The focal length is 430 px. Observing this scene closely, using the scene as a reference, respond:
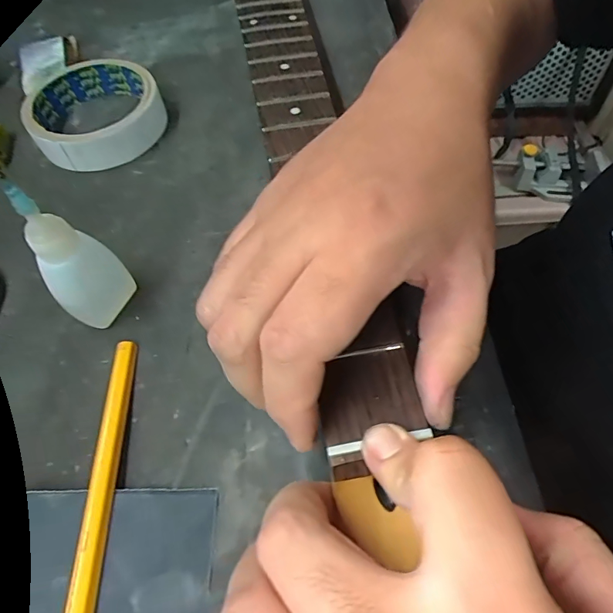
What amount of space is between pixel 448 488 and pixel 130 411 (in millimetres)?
149

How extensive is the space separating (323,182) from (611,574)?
15.7 centimetres

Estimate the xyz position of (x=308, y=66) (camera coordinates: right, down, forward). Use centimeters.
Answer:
(0.1, -16.0, 28.8)

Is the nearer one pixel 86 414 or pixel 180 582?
pixel 180 582

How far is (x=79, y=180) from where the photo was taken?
288 mm

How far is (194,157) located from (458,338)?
21.3 centimetres

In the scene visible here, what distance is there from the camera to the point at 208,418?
0.652 ft

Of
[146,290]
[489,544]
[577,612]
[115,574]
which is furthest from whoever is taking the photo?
[146,290]

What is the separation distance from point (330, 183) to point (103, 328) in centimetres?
14.2

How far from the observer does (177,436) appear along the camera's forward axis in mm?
195

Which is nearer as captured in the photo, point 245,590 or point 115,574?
point 245,590

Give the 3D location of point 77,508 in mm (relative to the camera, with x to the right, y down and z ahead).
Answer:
(-93, 82, 176)

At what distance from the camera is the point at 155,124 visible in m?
0.289

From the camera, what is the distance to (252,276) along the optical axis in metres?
0.148

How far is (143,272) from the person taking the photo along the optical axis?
242 mm

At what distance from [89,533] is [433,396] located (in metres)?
0.143

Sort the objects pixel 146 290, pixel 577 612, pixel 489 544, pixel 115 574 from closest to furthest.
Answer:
pixel 489 544 → pixel 577 612 → pixel 115 574 → pixel 146 290

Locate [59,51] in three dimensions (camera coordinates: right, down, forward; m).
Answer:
(-0.196, -0.202, 0.342)

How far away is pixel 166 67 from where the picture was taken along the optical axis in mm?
339

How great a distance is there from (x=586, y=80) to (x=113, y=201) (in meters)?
0.856

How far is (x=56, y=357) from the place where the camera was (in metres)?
0.220

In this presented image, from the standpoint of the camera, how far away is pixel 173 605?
0.525ft
